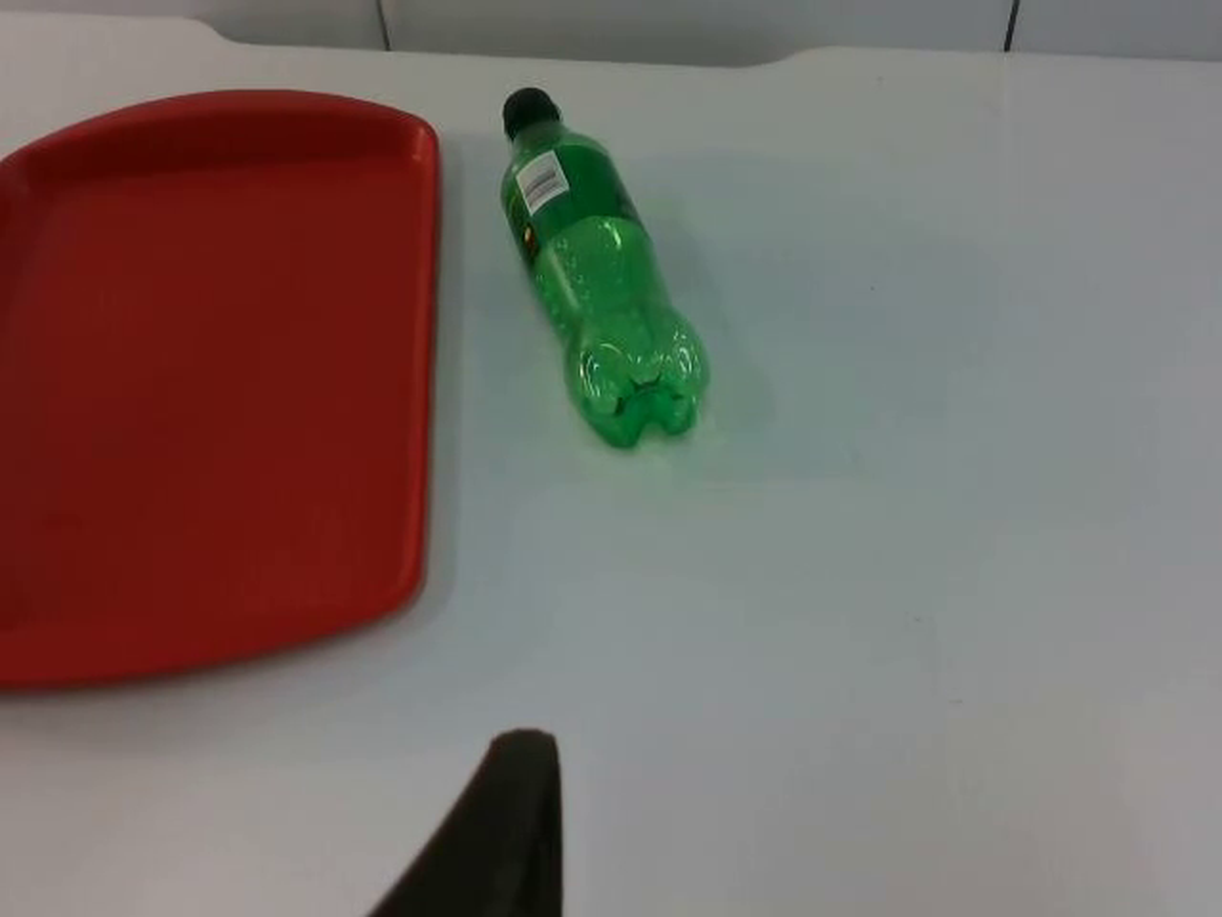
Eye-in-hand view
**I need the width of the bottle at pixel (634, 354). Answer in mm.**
57 millimetres

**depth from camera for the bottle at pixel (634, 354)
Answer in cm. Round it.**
49 centimetres

